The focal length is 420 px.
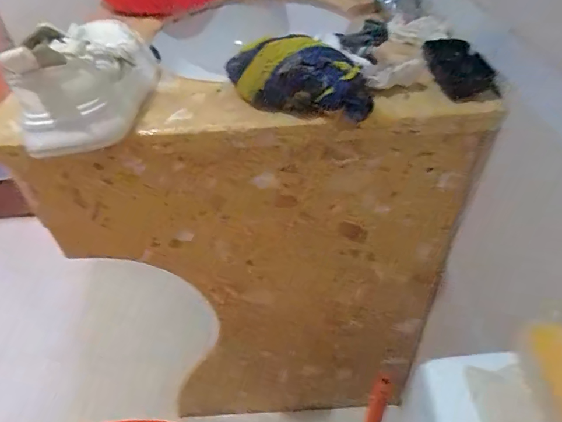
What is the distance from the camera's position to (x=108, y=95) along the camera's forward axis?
1.364 feet

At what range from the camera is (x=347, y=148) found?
46.6 cm

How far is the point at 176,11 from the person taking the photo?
73.9 cm

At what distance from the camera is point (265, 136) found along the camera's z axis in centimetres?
44.4

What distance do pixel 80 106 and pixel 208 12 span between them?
0.514 metres

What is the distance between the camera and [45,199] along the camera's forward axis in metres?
0.531

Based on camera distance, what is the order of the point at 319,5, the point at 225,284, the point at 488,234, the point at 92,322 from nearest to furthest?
1. the point at 488,234
2. the point at 225,284
3. the point at 319,5
4. the point at 92,322

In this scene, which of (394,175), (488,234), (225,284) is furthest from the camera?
(225,284)

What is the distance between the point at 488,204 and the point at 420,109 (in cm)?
19.3

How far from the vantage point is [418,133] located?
0.450 metres

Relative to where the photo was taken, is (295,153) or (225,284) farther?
(225,284)

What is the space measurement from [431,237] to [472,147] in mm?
162

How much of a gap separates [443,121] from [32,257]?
0.851 meters

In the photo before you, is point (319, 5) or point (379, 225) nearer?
point (379, 225)

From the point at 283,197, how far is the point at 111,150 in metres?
0.211

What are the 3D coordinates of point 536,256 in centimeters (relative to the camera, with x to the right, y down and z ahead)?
(34.2, 6.1, 56.1)

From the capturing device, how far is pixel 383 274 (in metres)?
0.655

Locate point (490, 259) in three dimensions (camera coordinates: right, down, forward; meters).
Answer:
(0.296, 0.069, 0.592)

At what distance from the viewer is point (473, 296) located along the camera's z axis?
62.1 cm

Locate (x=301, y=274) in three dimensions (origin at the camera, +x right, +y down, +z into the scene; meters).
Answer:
(0.031, 0.097, 0.638)

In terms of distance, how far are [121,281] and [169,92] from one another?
1.800ft

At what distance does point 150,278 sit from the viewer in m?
0.909

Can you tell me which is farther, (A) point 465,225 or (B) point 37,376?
(B) point 37,376
